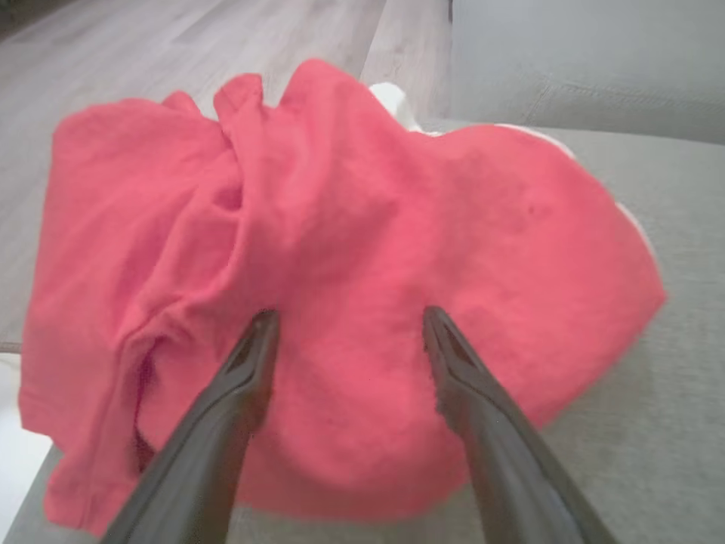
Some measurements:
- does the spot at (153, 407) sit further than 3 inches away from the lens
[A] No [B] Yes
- B
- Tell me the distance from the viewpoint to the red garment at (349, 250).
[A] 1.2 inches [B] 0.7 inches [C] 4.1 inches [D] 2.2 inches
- C
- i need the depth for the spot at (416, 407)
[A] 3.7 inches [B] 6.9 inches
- A
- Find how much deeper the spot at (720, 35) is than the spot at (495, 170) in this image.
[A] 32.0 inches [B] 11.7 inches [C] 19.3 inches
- B
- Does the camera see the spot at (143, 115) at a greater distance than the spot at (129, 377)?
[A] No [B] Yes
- B
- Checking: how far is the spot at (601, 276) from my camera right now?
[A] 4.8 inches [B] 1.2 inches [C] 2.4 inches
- A
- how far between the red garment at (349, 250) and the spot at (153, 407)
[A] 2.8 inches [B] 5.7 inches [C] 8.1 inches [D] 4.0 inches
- A
